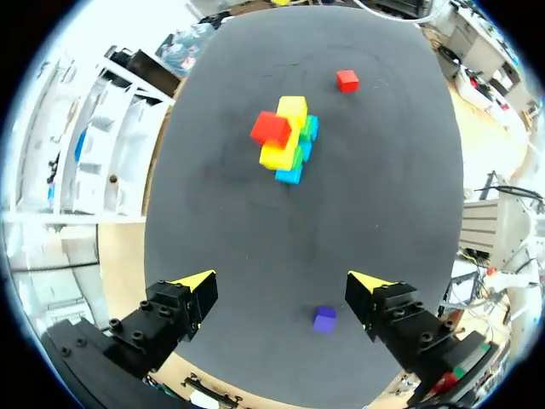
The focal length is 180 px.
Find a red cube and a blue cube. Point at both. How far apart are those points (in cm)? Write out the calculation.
Red cube: pixel (347, 78), depth ≈ 23.2 cm
Blue cube: pixel (288, 176), depth ≈ 24.9 cm
Difference in the image plane ≈ 20.4 cm
Depth difference = 24.9 - 23.2 = 1.7 cm
Straight-line distance = √(difference in the image plane² + depth difference²) = √(20.4² + 1.7²) = 20.5 cm
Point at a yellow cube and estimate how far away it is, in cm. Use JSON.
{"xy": [292, 106], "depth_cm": 19.1}
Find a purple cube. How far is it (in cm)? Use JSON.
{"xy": [324, 319], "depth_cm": 22.5}
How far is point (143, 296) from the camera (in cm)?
133.8
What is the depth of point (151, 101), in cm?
114.6
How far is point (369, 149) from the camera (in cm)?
24.9
